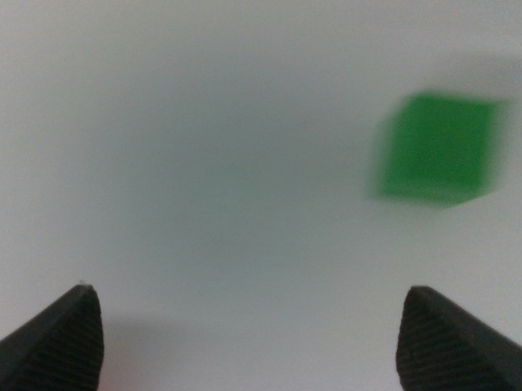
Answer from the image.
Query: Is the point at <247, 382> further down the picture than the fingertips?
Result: yes
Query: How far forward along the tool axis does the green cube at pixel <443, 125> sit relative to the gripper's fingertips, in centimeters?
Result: 16.1
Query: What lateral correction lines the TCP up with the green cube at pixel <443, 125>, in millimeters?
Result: right: 111
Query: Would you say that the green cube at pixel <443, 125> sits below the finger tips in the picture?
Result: no
